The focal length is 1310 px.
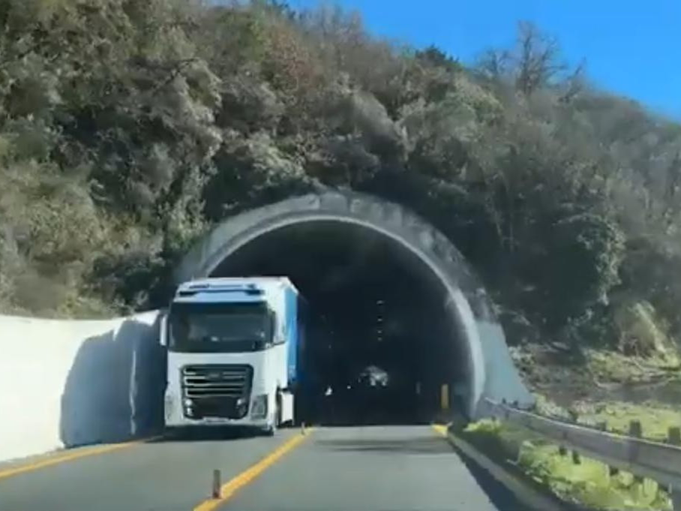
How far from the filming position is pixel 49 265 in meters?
45.3

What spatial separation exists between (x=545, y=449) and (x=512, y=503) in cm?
653

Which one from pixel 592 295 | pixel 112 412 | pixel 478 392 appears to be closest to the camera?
pixel 112 412

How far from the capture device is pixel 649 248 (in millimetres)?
65649

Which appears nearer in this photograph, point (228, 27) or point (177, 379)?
point (177, 379)

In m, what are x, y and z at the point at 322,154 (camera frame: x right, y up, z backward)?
(-0.87, 4.96, -64.56)

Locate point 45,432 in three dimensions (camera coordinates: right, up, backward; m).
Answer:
(-6.02, -3.61, -26.58)

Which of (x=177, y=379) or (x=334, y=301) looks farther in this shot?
(x=334, y=301)

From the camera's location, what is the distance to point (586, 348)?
61.5 m

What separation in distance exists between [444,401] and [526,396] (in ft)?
13.2

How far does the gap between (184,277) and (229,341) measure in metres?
12.7

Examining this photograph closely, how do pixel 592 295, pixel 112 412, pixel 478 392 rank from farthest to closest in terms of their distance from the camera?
1. pixel 592 295
2. pixel 478 392
3. pixel 112 412

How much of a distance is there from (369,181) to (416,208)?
3072 mm

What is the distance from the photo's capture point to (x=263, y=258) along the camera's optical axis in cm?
5485

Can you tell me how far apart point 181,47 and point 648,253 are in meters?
25.2

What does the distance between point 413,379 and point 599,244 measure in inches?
417

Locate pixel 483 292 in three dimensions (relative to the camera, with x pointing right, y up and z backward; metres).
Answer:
(5.29, -1.36, -48.65)

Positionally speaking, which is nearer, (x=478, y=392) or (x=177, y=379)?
(x=177, y=379)

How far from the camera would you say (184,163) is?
55.9m

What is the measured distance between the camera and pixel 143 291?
161ft

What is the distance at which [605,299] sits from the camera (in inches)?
2389

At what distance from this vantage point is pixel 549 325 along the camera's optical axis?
61.1 metres

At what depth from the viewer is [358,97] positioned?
68.5 metres
